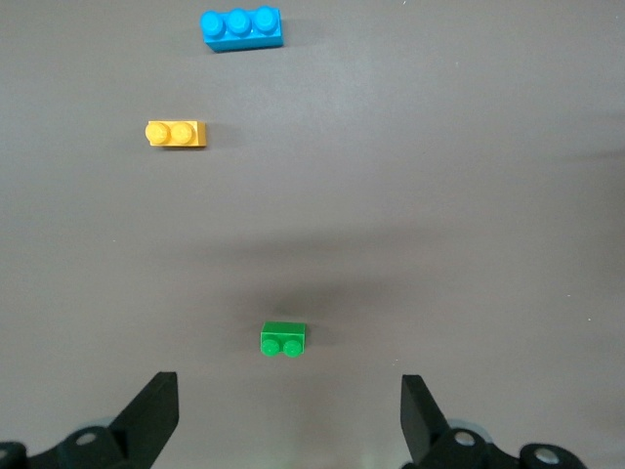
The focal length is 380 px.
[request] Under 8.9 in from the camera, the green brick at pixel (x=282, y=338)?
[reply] No
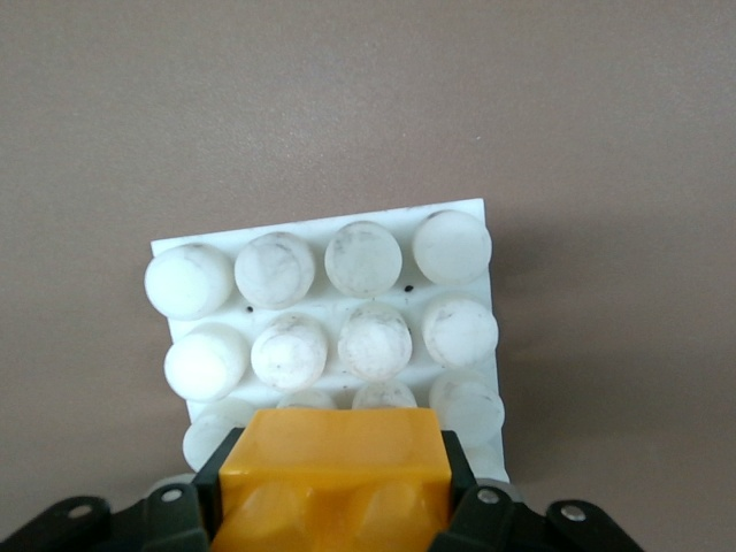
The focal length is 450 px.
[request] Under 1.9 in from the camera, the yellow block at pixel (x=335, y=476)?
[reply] No
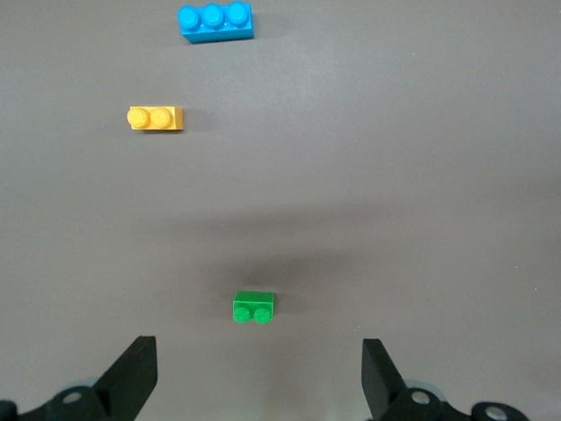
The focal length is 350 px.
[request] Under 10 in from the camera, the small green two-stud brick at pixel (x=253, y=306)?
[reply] No
